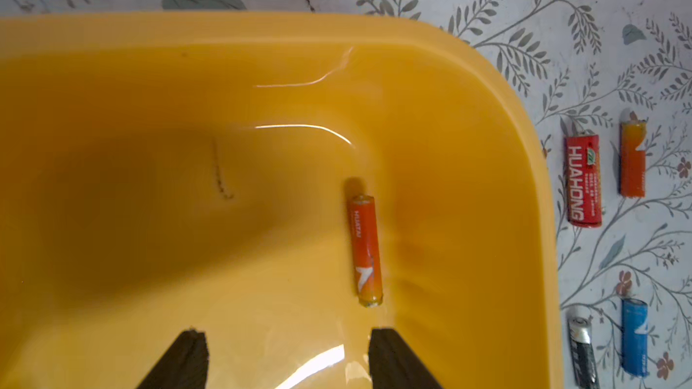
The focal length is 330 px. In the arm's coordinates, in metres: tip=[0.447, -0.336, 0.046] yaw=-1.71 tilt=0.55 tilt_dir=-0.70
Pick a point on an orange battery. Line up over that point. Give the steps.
Orange battery: pixel (363, 226)
Spot straight below the gripper: (272, 302)
Error right in the picture ≈ 0.036 m
Error up in the picture ≈ 0.025 m
Picture right, in the arm's axes = (cos(yaw), sin(yaw)) = (cos(-1.71), sin(-1.71)) = (-0.139, -0.990)
Picture up, in the arm's axes = (-sin(yaw), cos(yaw)) = (0.990, -0.139)
Move = error right × picture right + error up × picture up = 0.036 × (-0.139, -0.990) + 0.025 × (0.990, -0.139) = (0.020, -0.039) m
Target = tip + move = (0.447, -0.336) + (0.020, -0.039) = (0.467, -0.375) m
Length of the move = √(0.020² + (-0.039)²) = 0.044 m
Lined up to begin with (within 0.02 m)? 0.044 ≥ 0.02, so no
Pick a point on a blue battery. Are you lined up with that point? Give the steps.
Blue battery: pixel (634, 307)
Spot straight below the gripper: (272, 302)
Error right in the picture ≈ 0.219 m
Error up in the picture ≈ -0.032 m
Picture right, in the arm's axes = (cos(yaw), sin(yaw)) = (cos(-1.71), sin(-1.71)) = (-0.139, -0.990)
Picture up, in the arm's axes = (-sin(yaw), cos(yaw)) = (0.990, -0.139)
Move = error right × picture right + error up × picture up = 0.219 × (-0.139, -0.990) + (-0.032) × (0.990, -0.139) = (-0.062, -0.212) m
Target = tip + move = (0.447, -0.336) + (-0.062, -0.212) = (0.385, -0.548) m
Length of the move = √((-0.062)² + (-0.212)²) = 0.221 m
Lined up (within 0.02 m)? 0.221 ≥ 0.02, so no
